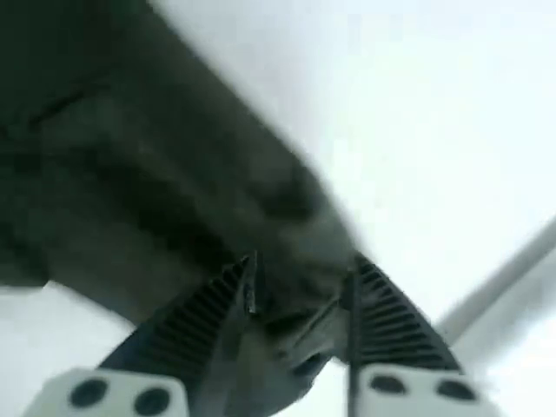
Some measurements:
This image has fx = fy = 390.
Prompt: Determine whether pixel x=518, y=216 or pixel x=204, y=324 is closer to the camera.
Response: Pixel x=204, y=324.

Prompt: Work out how far pixel x=69, y=184 is from pixel x=204, y=324.
Response: About 9.5 centimeters.

Prompt: is pixel x=95, y=175 further away than 12 centimeters from cam
Response: Yes.

